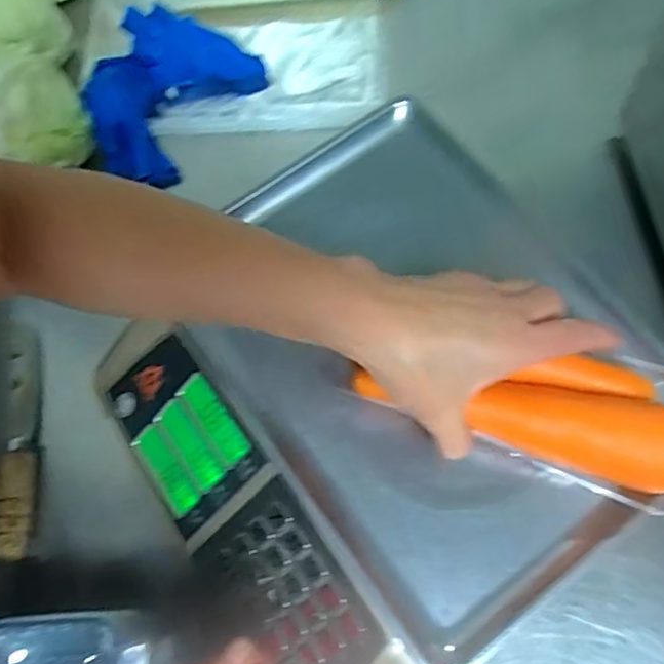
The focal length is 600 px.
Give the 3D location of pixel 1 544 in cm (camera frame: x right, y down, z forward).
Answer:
(-24.3, 15.7, 45.3)

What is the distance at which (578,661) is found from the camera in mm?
413

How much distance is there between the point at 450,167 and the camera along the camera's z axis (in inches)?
17.60

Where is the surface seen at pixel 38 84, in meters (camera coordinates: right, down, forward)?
(-0.253, -0.213, 0.551)

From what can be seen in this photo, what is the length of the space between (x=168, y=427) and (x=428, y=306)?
0.797 ft

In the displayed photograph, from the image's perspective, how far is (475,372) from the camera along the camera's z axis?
1.054 feet

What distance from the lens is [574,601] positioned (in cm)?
42.7

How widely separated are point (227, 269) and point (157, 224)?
4.2 centimetres

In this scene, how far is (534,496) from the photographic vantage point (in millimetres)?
361

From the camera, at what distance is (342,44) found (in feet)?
2.13

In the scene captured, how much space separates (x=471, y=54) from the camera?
1.09m

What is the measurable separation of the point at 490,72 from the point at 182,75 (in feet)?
2.27

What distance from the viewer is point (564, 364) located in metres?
0.37

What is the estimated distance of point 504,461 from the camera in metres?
0.37

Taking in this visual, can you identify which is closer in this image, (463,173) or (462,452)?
(462,452)

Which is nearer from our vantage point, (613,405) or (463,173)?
(613,405)

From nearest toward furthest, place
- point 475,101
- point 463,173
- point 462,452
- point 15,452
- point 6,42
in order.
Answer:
point 462,452
point 463,173
point 15,452
point 6,42
point 475,101

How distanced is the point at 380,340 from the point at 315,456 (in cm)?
11.8

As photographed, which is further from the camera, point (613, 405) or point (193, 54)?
point (193, 54)

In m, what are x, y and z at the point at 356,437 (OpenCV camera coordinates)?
(0.016, 0.070, 0.394)

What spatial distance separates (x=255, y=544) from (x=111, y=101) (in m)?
0.43

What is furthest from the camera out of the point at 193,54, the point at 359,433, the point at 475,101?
the point at 475,101

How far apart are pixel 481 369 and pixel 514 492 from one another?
0.314ft
